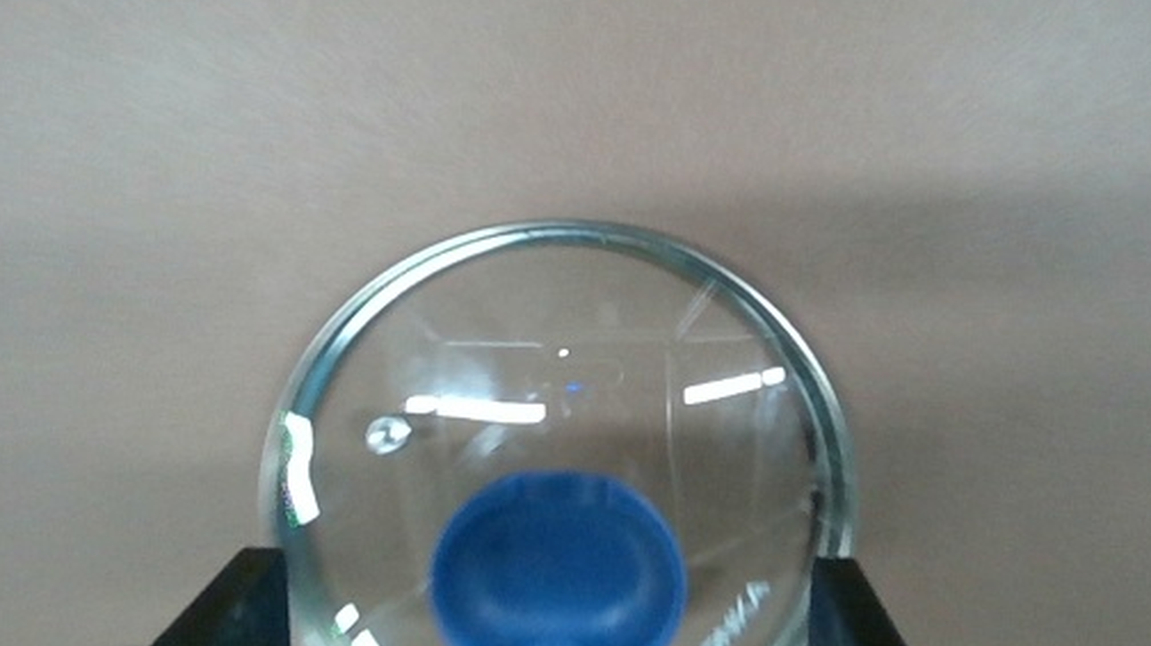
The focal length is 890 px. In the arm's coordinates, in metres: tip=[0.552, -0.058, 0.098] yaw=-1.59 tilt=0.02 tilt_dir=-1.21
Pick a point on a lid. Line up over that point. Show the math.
Lid: at (560, 455)
Where the gripper would land: (558, 523)
Gap right in the picture ≈ -0.001 m
Gap up in the picture ≈ 0.000 m
Picture right, in the arm's axes = (cos(yaw), sin(yaw)) = (cos(-1.59), sin(-1.59)) = (-0.019, -1.000)
Picture up, in the arm's axes = (-sin(yaw), cos(yaw)) = (1.000, -0.019)
Move = gap right × picture right + gap up × picture up = -0.001 × (-0.019, -1.000) + 0.000 × (1.000, -0.019) = (0.000, 0.001) m
Target = tip + move = (0.552, -0.058) + (0.000, 0.001) = (0.552, -0.057) m
Distance to move = √(0.000² + 0.001²) = 0.001 m
Lined up before the move (within 0.02 m)? 0.001 < 0.02, so yes
